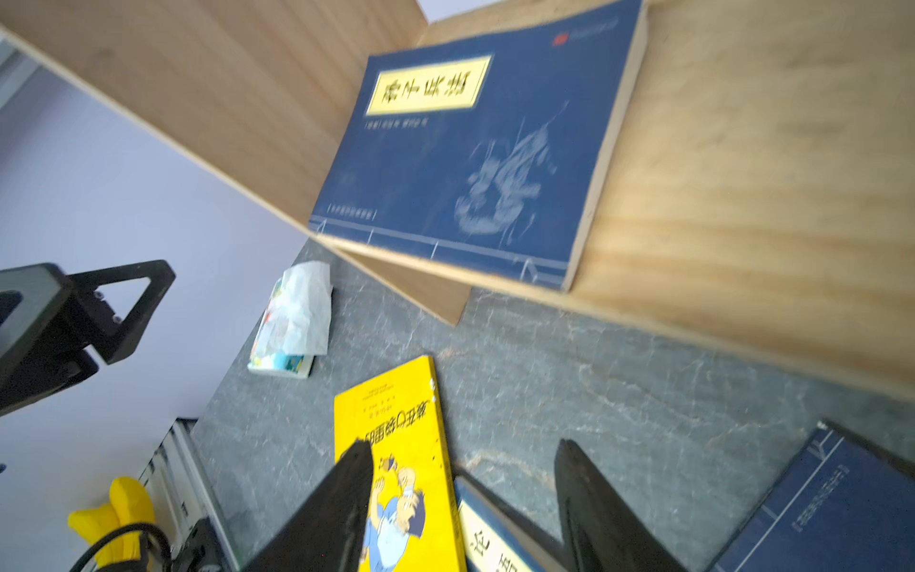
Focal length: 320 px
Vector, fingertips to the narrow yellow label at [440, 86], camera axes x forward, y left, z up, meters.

(0.101, 0.012, 0.159)

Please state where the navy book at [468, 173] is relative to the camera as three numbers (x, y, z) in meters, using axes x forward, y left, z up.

(0.166, -0.004, 0.050)

